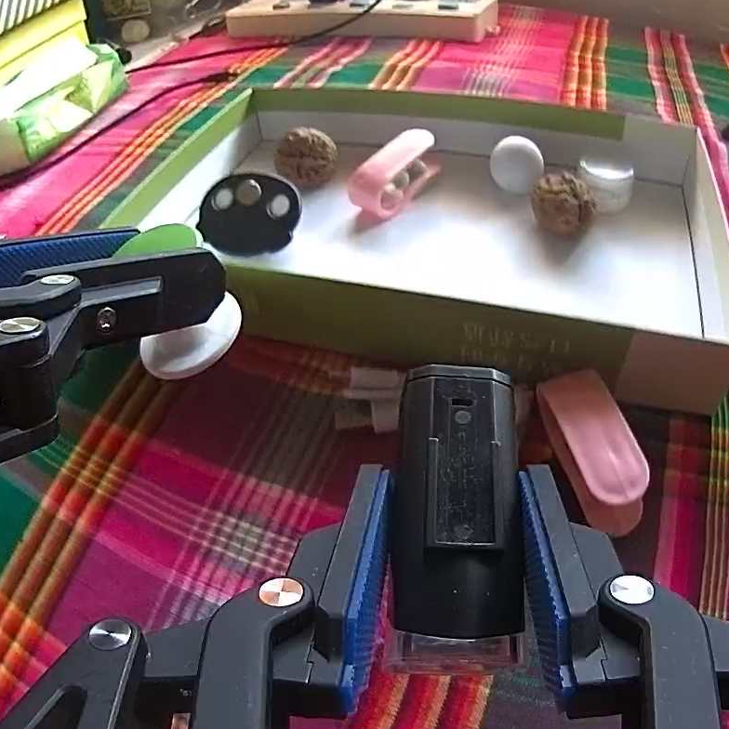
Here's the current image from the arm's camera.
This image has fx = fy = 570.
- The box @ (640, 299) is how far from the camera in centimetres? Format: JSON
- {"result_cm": 22}
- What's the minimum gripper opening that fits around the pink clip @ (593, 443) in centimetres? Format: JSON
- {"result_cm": 2}
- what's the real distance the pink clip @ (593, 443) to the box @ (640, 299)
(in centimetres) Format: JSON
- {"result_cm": 9}
